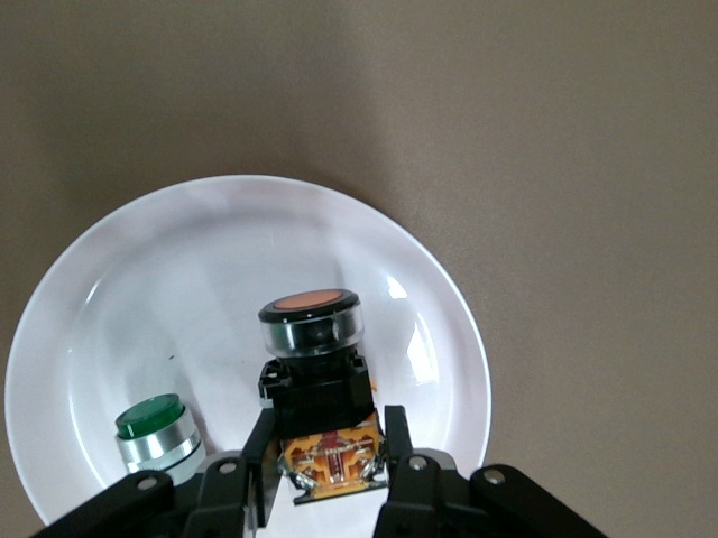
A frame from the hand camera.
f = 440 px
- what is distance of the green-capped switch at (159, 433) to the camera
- roughly 15.5 cm
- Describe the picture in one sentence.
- A black gripper holds a push-button switch with an orange cap over a white plate, where a green-capped button also sits, on a plain brownish surface.
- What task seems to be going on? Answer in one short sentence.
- The gripper seems to be picking up a push-button switch from a plate or placing it there.
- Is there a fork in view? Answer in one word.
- No
